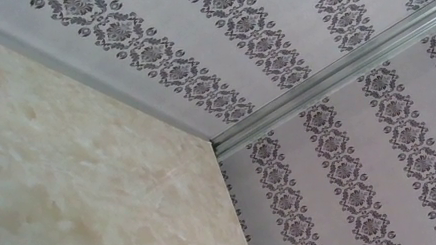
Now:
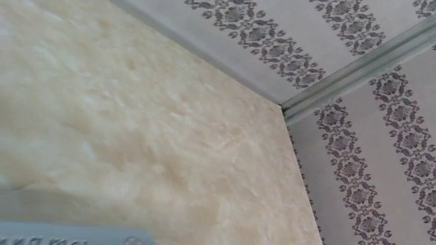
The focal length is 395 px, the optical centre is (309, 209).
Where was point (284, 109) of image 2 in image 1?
[215, 144]
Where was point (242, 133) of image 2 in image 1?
[167, 175]
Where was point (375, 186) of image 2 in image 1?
[312, 218]
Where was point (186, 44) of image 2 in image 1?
[101, 86]
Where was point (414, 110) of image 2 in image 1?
[344, 140]
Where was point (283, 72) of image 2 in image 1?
[211, 108]
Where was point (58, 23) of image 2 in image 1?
out of view
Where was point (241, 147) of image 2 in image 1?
[166, 190]
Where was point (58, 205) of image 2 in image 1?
out of view
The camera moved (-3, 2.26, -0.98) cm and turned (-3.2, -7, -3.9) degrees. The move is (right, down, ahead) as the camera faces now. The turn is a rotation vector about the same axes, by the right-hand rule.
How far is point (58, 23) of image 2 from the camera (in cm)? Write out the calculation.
In image 1: out of view, so can't triangulate
Depth by eye ≈ 37.7 cm
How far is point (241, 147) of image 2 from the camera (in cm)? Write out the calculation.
In image 1: (166, 190)
Lens distortion: small
Corrected for the turn = (166, 190) rotated by (3.2, 7, 3.9) degrees = (220, 161)
Disparity in x = 220 − 241 = -21 px
Pixels from centre = 220 − 309 = -89 px
Depth = (focal length × move right − pixels from centre × move ahead) / disparity = (395 × (-3) − (-89) × (-0.98)) / (-21) = (-1185 − 87.22) / (-21) = -1272.22 / (-21) = 60.6 cm
